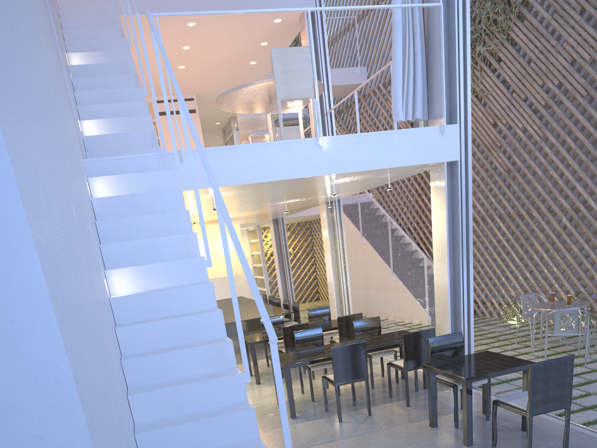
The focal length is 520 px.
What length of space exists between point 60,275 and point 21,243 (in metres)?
0.16

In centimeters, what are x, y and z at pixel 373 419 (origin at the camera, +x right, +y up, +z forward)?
(40, -98, 263)

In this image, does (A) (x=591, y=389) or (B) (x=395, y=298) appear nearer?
(A) (x=591, y=389)

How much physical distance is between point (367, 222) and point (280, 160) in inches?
160

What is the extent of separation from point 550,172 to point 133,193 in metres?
3.49

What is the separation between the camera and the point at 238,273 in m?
4.70

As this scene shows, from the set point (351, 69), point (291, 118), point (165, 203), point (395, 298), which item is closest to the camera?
point (165, 203)

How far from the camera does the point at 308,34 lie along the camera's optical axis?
4822mm

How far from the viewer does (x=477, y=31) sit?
5.47 metres

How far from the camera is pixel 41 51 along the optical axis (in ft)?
5.50

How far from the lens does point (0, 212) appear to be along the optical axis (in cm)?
68

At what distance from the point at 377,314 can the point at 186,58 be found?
3.05m

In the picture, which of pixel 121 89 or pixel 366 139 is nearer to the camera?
pixel 366 139

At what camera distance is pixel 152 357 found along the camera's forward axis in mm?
1652

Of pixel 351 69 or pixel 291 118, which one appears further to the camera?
pixel 291 118

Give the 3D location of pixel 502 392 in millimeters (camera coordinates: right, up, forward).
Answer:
(1163, -895, 2825)

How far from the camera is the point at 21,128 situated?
86 centimetres

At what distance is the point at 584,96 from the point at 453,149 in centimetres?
192

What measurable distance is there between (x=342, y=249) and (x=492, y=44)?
205 cm

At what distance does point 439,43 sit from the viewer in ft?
9.97

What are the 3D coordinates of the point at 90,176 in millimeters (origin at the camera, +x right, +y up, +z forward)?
(-898, 186, 2501)

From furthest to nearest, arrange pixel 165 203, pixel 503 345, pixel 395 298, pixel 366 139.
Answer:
pixel 395 298, pixel 503 345, pixel 366 139, pixel 165 203

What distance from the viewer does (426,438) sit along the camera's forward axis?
2.26 m
